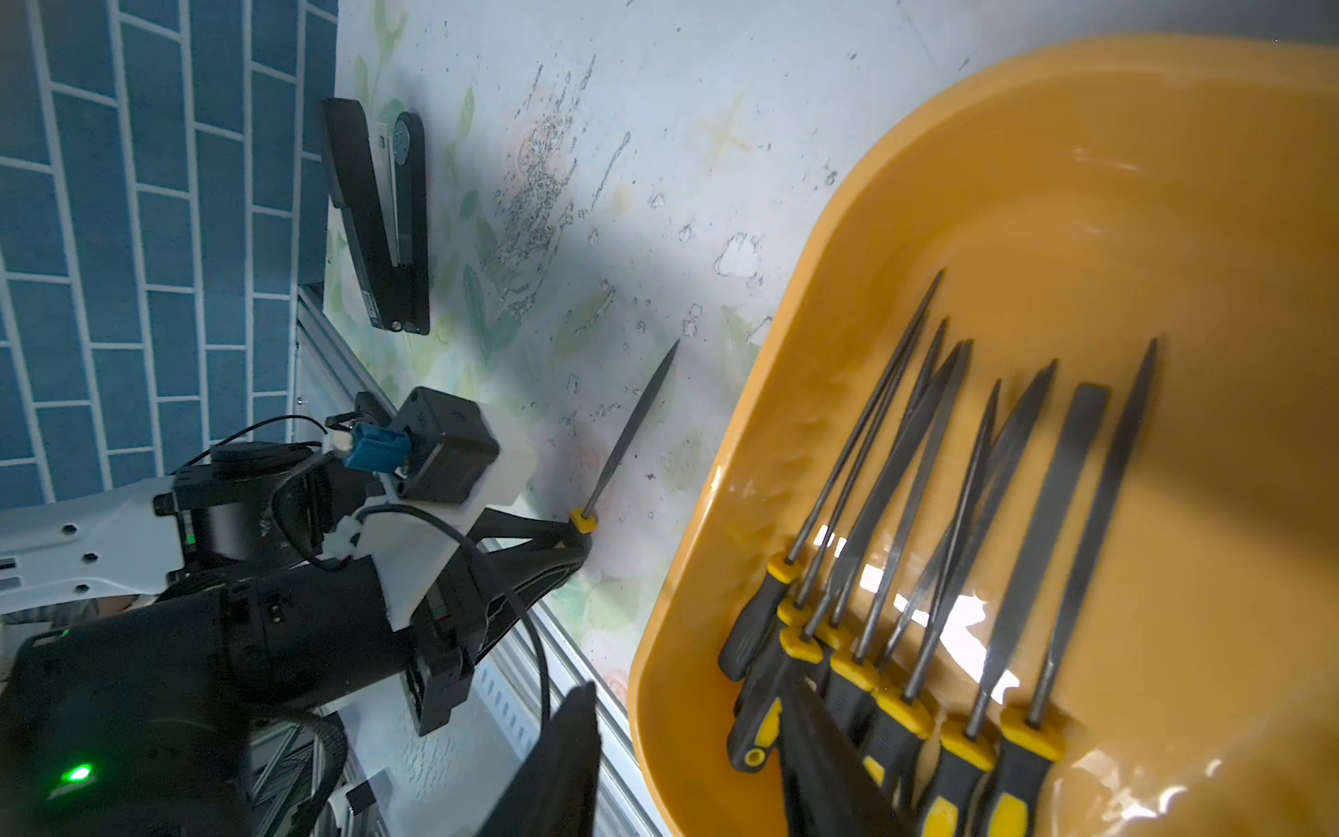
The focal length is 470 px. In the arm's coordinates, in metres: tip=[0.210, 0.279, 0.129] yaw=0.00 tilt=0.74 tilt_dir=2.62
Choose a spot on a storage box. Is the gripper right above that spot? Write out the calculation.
Storage box: pixel (725, 506)
Going straight down, the gripper lands at: (856, 547)
Offset right in the picture ~ -0.028 m
Offset up in the picture ~ 0.020 m
Picture right, in the arm's axes = (cos(yaw), sin(yaw)) = (cos(0.00), sin(0.00)) = (1.000, 0.000)
Picture up, in the arm's axes = (-sin(yaw), cos(yaw)) = (0.000, 1.000)
Move = offset right * picture right + offset up * picture up = -0.028 * (1.000, 0.000) + 0.020 * (0.000, 1.000) = (-0.028, 0.020) m
Target = tip + move = (0.210, 0.279) + (-0.028, 0.020) = (0.182, 0.299) m
Distance to move = sqrt((-0.028)**2 + 0.020**2) = 0.034 m
Lined up (within 0.02 m)? 0.034 >= 0.02, so no
